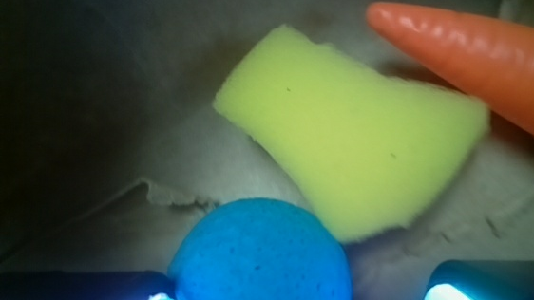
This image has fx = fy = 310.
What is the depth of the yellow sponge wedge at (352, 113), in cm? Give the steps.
Real span ≈ 5.6 cm
Endpoints: (270, 31), (436, 197)
Span in the image = √((436 - 270)² + (197 - 31)²) = 235 px
Distance = focal length × real span / span in the image = 310 × 5.6 / 235 = 7.4 cm
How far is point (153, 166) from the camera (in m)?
0.100
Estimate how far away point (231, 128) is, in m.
0.100
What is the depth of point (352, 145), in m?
0.071
